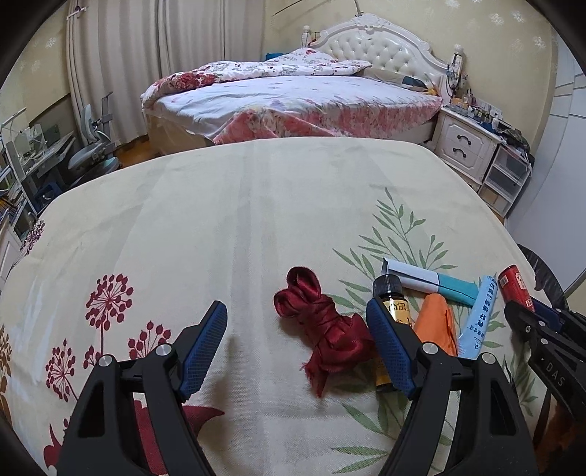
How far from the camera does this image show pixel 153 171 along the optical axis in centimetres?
26.0

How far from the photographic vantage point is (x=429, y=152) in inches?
12.51

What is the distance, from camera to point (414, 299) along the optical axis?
5.63 inches

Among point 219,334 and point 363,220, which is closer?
point 219,334

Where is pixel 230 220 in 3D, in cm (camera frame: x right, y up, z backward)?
(-5.8, 2.3, -19.2)

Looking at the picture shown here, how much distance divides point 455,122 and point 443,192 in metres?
1.617

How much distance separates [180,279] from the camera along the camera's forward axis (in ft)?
0.493

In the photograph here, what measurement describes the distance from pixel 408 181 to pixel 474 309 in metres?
0.176

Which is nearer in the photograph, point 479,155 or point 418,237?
point 418,237

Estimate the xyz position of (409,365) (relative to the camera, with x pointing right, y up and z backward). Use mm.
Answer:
(41, -43, -66)

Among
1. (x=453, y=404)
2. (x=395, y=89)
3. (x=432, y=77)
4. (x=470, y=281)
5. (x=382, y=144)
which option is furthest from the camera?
(x=432, y=77)

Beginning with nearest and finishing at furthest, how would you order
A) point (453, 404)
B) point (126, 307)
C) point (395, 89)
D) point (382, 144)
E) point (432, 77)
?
1. point (453, 404)
2. point (126, 307)
3. point (382, 144)
4. point (395, 89)
5. point (432, 77)

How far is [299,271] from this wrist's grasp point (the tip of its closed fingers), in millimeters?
20

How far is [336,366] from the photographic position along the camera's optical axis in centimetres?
9.5

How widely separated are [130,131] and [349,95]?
8.238 feet

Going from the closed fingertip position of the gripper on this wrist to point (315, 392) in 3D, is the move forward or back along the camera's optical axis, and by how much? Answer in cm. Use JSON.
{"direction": "back", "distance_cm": 2.7}

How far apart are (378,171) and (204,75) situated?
116.1 centimetres

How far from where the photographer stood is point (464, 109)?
119.0cm

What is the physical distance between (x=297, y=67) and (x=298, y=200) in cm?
149.8

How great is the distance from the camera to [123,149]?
1.880 meters

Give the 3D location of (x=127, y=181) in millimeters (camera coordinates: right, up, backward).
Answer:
(-242, 92, -247)

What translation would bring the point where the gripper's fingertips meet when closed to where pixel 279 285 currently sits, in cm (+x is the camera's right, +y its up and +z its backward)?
(-1.1, 0.8, -2.0)

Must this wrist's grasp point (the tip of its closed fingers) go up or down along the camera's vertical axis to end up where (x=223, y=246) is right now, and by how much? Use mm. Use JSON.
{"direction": "up", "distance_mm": 34}

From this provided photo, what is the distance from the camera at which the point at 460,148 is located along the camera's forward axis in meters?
1.268

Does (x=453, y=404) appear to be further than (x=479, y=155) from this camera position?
No

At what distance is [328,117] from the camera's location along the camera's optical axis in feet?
2.002

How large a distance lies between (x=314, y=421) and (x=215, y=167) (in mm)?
275
